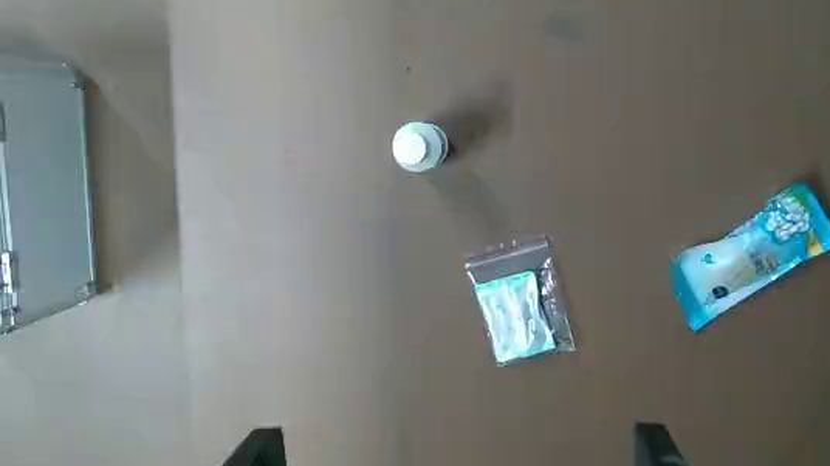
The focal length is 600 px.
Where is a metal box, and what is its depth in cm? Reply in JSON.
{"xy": [47, 211], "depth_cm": 57.3}
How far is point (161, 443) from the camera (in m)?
0.68
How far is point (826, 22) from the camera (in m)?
0.59
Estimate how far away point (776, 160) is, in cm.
60.7
